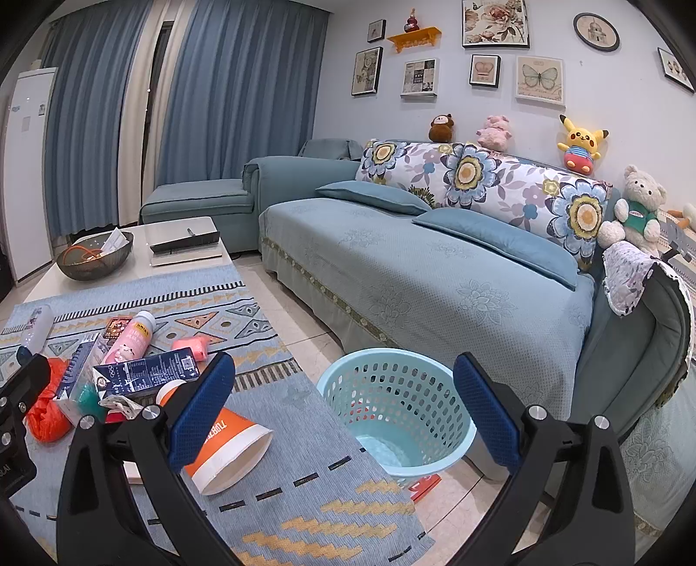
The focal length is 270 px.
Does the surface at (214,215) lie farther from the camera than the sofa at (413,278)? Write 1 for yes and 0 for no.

1

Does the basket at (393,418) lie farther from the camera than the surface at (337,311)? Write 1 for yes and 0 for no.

0

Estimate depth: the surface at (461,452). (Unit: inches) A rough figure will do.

12 inches

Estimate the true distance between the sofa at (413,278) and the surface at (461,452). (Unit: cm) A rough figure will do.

44 centimeters

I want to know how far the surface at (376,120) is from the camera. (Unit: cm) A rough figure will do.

180 centimeters

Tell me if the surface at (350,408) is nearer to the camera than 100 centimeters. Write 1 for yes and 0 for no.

1

